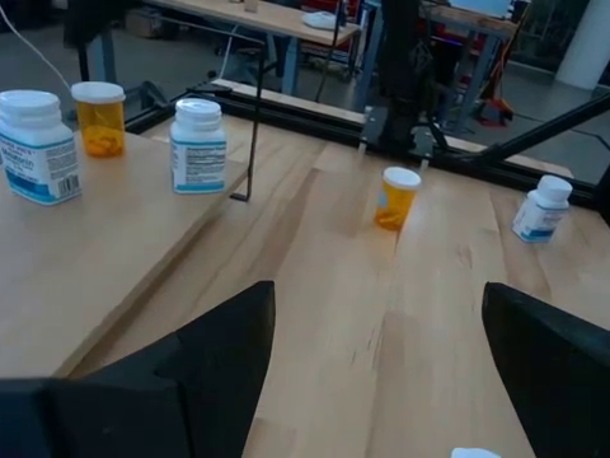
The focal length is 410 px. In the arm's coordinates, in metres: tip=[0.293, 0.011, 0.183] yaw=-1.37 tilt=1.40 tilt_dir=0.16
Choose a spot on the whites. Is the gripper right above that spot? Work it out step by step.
Whites: at (33, 127)
Going straight down, the gripper lands: below the image
Offset right in the image ≈ -0.241 m
Offset up in the image ≈ 0.220 m
Image right, in the arm's axes = (cos(yaw), sin(yaw)) = (cos(-1.37), sin(-1.37)) = (0.199, -0.980)
Image up, in the arm's axes = (-sin(yaw), cos(yaw)) = (0.980, 0.199)
Move = offset right × image right + offset up × image up = -0.241 × (0.199, -0.980) + 0.220 × (0.980, 0.199) = (0.168, 0.280) m
Goal = tip + move = (0.293, 0.011) + (0.168, 0.280) = (0.461, 0.291) m
Distance to move = √(0.168² + 0.280²) = 0.327 m
Lined up (within 0.02 m)? 0.327 ≥ 0.02, so no
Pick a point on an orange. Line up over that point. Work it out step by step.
Orange: at (98, 115)
Going straight down, the gripper lands: below the image
Offset right in the image ≈ -0.247 m
Offset up in the image ≈ 0.321 m
Image right, in the arm's axes = (cos(yaw), sin(yaw)) = (cos(-1.37), sin(-1.37)) = (0.199, -0.980)
Image up, in the arm's axes = (-sin(yaw), cos(yaw)) = (0.980, 0.199)
Move = offset right × image right + offset up × image up = -0.247 × (0.199, -0.980) + 0.321 × (0.980, 0.199) = (0.265, 0.306) m
Goal = tip + move = (0.293, 0.011) + (0.265, 0.306) = (0.558, 0.317) m
Distance to move = √(0.265² + 0.306²) = 0.405 m
Lined up already (within 0.02 m)? 0.405 ≥ 0.02, so no
